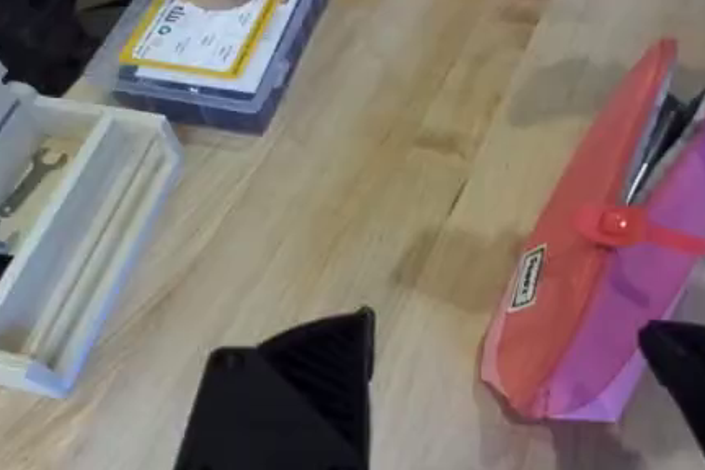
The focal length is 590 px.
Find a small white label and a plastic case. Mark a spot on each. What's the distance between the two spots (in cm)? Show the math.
Small white label: at (531, 266), depth ≈ 31.9 cm
Plastic case: at (201, 105), depth ≈ 41.4 cm
Difference across the image ≈ 23.5 cm
Depth difference = 41.4 − 31.9 = 9.5 cm
Straight-line distance = √(difference across the image² + depth difference²) = √(23.5² + 9.5²) = 25.3 cm
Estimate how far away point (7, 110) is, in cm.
39.0
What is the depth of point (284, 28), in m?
0.432
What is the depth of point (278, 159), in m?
0.421
